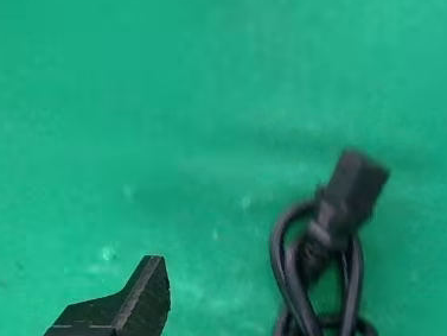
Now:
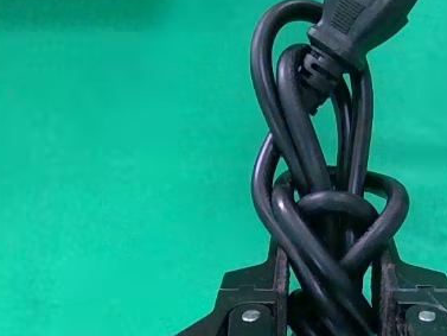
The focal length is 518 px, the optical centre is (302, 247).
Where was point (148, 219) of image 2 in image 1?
out of view
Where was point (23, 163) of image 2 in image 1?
out of view
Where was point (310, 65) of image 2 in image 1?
moved
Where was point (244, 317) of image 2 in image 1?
on the gripper
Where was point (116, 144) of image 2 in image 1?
out of view
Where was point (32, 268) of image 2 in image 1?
out of view
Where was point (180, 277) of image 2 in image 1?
out of view
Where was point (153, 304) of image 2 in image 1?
out of view
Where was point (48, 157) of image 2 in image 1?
out of view
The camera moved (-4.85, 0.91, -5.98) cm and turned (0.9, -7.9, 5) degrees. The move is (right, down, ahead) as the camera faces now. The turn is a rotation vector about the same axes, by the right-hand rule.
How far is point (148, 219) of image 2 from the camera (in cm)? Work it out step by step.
Same point in image 1: out of view, so can't triangulate
Depth ~ 31.7 cm
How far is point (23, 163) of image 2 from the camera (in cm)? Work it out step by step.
Same point in image 1: out of view, so can't triangulate
Depth ~ 32.4 cm
